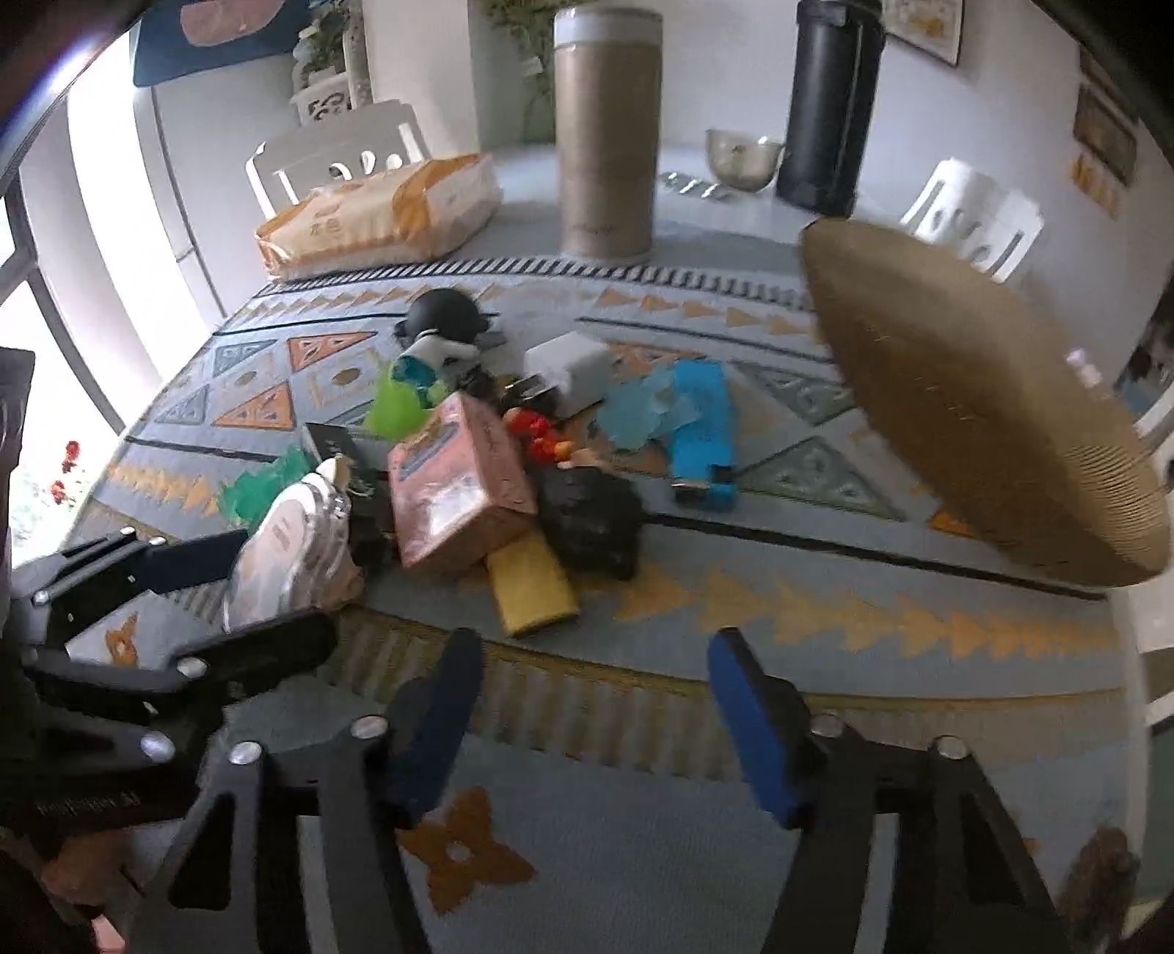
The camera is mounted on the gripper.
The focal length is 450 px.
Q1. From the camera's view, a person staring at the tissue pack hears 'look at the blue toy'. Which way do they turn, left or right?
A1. right

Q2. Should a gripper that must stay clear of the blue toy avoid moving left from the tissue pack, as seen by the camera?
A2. no

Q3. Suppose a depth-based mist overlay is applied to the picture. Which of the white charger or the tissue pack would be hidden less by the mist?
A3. the white charger

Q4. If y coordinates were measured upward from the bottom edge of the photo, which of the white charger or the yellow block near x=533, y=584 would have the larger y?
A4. the white charger

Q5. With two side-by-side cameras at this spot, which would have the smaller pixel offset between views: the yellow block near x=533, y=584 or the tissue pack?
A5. the tissue pack

